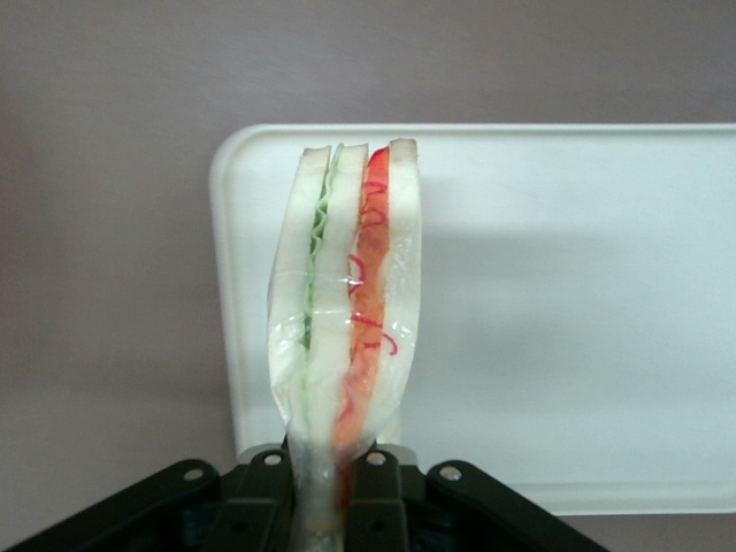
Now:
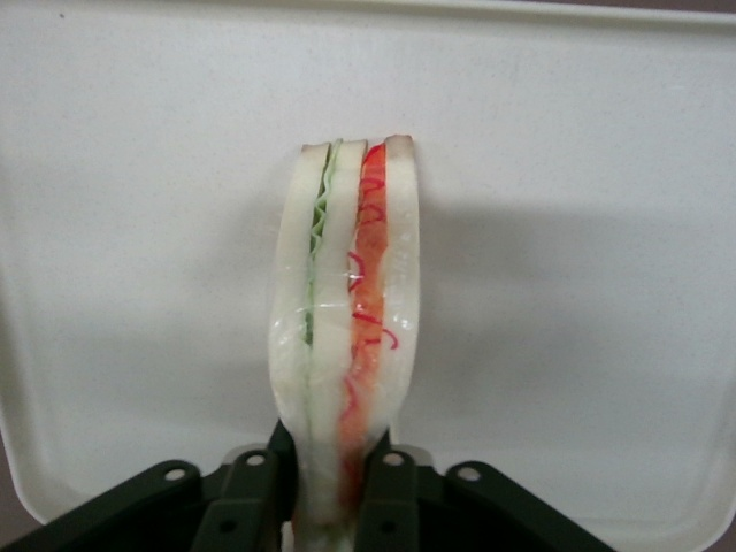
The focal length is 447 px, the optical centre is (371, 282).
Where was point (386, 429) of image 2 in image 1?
on the gripper
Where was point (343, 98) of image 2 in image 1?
[493, 186]
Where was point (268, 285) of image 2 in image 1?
[435, 317]
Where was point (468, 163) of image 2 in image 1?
[578, 224]
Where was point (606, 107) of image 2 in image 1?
[672, 181]
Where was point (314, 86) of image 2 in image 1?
[474, 180]
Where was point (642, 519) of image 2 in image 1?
[714, 480]
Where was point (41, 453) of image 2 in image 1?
hidden
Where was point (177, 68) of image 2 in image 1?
hidden
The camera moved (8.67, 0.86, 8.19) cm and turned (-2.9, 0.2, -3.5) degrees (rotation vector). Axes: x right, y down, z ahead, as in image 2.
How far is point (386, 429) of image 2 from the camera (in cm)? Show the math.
Same point in image 1: it moves with the camera, so can't triangulate
Depth ≈ 12.8 cm
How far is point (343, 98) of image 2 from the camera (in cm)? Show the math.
Same point in image 1: (493, 186)
Lens distortion: small
With the camera's turn undone = (493, 186) rotated by (2.9, -0.2, 3.5) degrees = (499, 170)
Parallax in x = 499 − 343 = 156 px
Pixels from centre = 499 − 371 = 128 px
Depth = (focal length × move right − pixels from centre × move ahead) ÷ parallax = (447 × 8.67 − 128 × 8.19) ÷ 156 = (3875.49 − 1048.32) ÷ 156 = 2827.17 ÷ 156 = 18.1 cm
